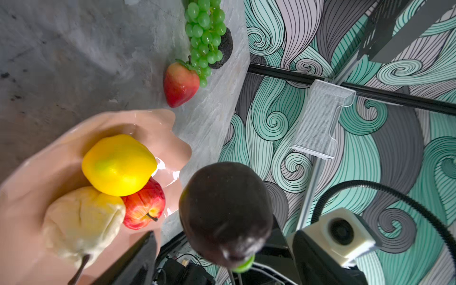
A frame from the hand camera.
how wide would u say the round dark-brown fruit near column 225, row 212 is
~5.0 cm
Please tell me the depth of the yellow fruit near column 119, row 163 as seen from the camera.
~15.1 cm
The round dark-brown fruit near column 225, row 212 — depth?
~8.2 cm
